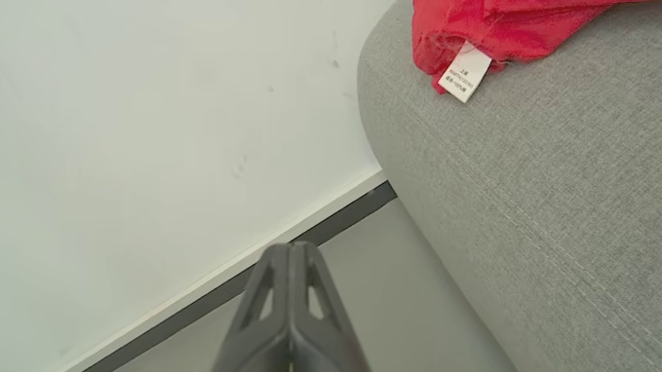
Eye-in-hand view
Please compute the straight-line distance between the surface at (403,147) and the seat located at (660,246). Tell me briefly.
It's about 23.0cm.
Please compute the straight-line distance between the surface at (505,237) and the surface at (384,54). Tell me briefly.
It's about 23.8cm.
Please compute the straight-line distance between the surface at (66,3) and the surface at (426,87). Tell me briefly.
It's about 45.0cm.
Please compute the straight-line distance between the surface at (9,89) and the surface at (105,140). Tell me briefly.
It's about 12.8cm.
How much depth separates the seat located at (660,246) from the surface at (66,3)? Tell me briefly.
Just about 36.6cm.
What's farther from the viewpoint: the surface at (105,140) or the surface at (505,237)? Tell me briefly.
It would be the surface at (105,140).
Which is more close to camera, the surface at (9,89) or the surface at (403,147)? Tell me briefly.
The surface at (403,147) is in front.
